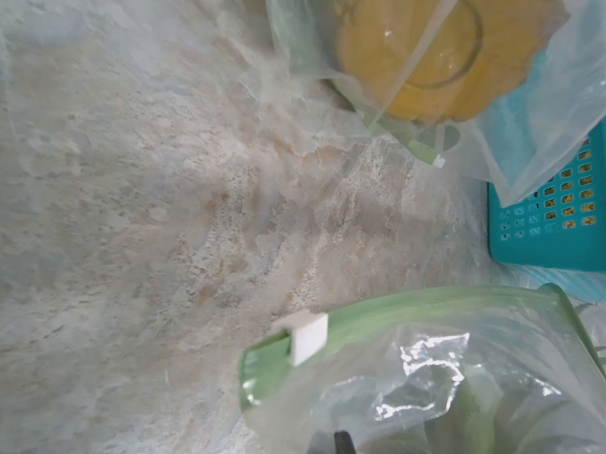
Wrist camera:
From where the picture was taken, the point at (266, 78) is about 15.6 cm away.
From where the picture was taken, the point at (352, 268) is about 17.9 cm away.
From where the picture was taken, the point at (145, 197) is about 11.7 cm away.
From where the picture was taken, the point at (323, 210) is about 17.0 cm away.
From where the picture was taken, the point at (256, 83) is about 15.2 cm away.
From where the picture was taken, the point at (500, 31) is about 12.6 cm away.
